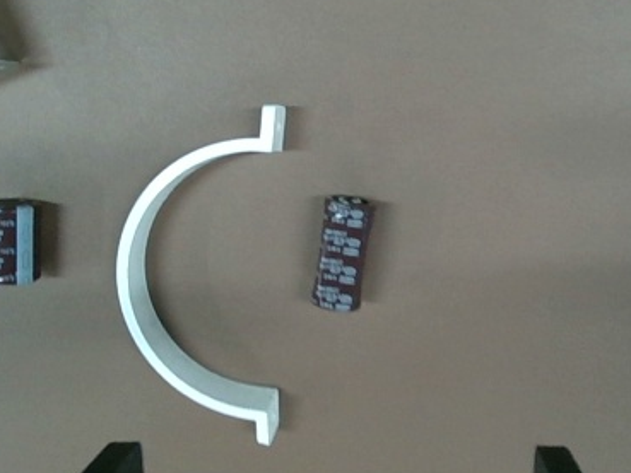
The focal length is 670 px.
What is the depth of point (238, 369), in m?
0.410
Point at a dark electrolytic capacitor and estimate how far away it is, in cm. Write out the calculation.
Pixel: (349, 216)
Opposite edges: (334, 309), (350, 197)
Size in the image = sqrt((350 - 334)^2 + (309 - 197)^2) = 113 px
Actual size: about 6.3 cm
Depth = focal length * actual size / size in the image = 670 * 6.3 / 113 = 37.4 cm
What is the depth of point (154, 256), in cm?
39.8
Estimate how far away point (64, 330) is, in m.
0.412
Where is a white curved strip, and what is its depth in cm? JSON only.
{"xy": [235, 398], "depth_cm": 39.7}
